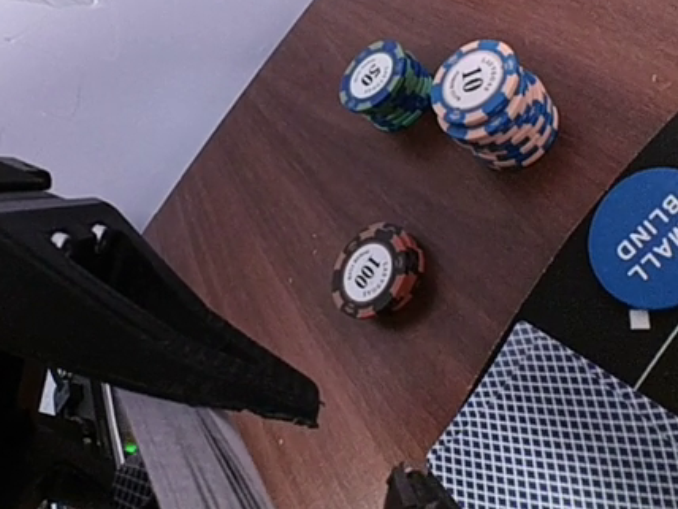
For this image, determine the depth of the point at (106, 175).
The point at (106, 175) is at a depth of 456 mm.
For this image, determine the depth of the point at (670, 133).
The point at (670, 133) is at a depth of 164 mm.
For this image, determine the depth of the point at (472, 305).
The point at (472, 305) is at a depth of 204 mm.
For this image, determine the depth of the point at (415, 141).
The point at (415, 141) is at a depth of 255 mm.
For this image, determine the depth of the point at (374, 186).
The point at (374, 186) is at a depth of 264 mm.
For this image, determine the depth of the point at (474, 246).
The point at (474, 246) is at a depth of 213 mm.
